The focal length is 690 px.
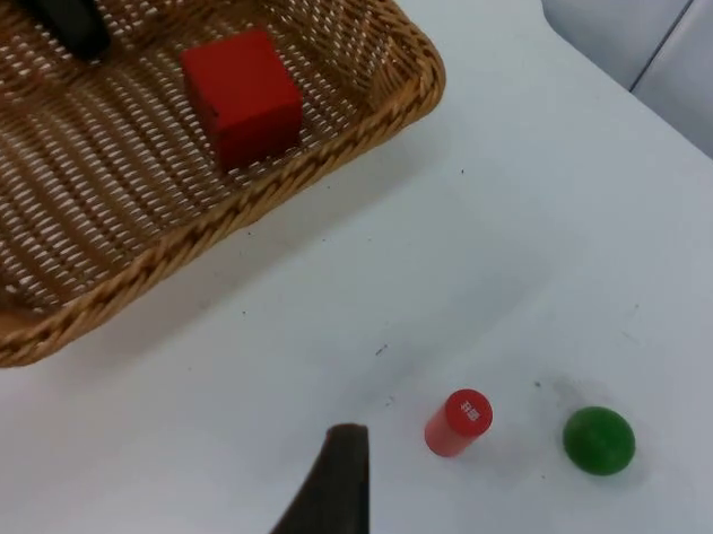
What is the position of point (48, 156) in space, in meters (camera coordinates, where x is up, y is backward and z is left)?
(0.080, -0.502, 0.222)

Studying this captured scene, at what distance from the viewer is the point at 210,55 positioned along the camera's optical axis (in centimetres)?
47.5

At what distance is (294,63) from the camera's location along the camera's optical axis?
22.16 inches

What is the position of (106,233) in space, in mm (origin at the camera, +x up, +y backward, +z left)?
(23, -478, 172)

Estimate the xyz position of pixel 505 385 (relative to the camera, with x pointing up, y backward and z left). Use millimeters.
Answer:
(-82, -476, -103)

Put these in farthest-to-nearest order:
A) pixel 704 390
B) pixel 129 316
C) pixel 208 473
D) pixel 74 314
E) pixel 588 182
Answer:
pixel 588 182
pixel 704 390
pixel 129 316
pixel 208 473
pixel 74 314

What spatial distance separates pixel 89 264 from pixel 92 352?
2.38 inches

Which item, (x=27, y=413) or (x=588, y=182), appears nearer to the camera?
(x=27, y=413)

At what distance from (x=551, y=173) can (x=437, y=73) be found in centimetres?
16.0

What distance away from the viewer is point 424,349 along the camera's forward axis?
1.579 ft

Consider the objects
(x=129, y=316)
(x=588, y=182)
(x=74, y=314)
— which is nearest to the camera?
(x=74, y=314)

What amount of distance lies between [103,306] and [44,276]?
0.440ft

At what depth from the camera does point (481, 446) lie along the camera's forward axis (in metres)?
0.453

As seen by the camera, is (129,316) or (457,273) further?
(457,273)

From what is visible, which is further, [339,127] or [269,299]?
[339,127]

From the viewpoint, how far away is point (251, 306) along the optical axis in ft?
1.570

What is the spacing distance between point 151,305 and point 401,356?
0.571 ft

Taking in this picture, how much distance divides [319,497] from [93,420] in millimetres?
380

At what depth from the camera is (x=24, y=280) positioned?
45.4 centimetres

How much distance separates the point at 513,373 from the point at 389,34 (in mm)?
257

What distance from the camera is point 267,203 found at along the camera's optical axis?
393 mm

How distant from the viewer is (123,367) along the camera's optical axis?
0.445 metres

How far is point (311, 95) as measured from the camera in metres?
0.549
